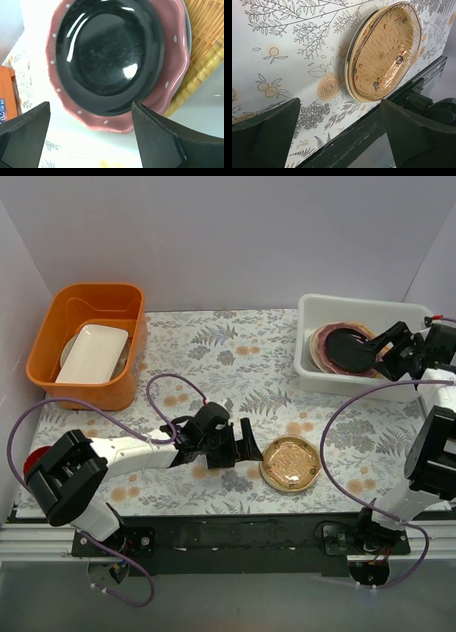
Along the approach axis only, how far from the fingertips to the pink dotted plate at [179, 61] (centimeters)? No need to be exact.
4
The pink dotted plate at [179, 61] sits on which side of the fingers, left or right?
right
